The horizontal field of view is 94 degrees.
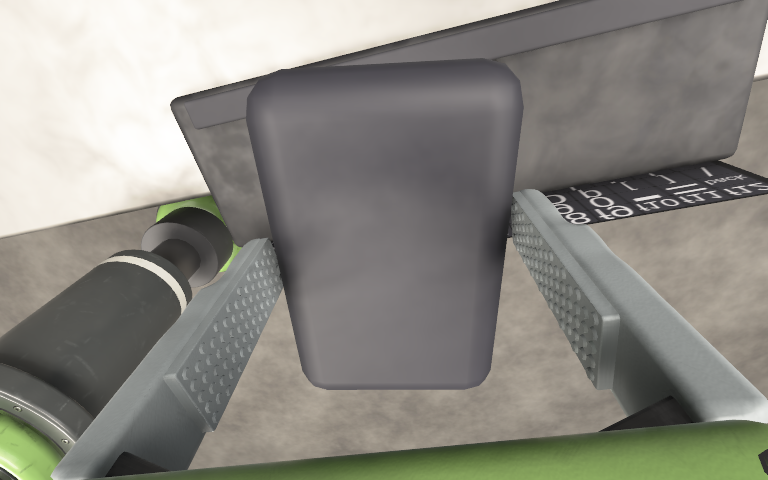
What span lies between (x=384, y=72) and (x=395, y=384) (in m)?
0.126

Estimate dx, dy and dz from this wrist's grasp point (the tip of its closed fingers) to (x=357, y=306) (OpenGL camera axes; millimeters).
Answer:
(-13, -27, 6)

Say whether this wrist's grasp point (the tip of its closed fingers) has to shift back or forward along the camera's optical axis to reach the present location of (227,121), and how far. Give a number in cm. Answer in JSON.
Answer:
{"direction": "forward", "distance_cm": 17.9}

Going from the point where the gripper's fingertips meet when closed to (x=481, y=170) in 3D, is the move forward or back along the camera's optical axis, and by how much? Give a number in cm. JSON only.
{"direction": "back", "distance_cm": 3.4}

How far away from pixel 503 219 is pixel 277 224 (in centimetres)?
7.8

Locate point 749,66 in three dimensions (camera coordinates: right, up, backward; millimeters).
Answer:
(296, 141, -293)

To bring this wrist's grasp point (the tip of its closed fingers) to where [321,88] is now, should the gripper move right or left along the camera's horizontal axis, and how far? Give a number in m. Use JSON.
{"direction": "left", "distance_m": 0.021}

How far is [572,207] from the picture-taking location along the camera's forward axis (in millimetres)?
320

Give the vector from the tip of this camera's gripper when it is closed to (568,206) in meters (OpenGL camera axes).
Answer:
(0.163, 0.029, -0.177)

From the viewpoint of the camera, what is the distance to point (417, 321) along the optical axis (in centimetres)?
14.2

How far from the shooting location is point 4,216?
0.408 metres

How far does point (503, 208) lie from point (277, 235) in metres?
0.080

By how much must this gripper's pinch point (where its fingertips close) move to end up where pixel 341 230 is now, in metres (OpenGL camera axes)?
(-0.017, 0.002, 0.022)

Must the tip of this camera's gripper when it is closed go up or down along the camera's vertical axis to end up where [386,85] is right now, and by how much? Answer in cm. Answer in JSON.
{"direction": "up", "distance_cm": 4.4}

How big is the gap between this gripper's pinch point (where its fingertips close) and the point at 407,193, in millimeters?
33

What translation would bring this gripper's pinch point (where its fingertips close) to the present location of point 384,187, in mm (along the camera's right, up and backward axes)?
(-2, 16, 30)

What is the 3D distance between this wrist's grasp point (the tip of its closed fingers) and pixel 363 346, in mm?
46

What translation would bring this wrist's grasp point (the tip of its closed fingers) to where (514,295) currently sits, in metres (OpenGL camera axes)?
(0.481, -0.206, -1.190)

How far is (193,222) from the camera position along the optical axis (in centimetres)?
51.4

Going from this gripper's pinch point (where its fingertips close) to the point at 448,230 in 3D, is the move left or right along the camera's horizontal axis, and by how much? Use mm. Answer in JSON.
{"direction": "right", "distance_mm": 20}
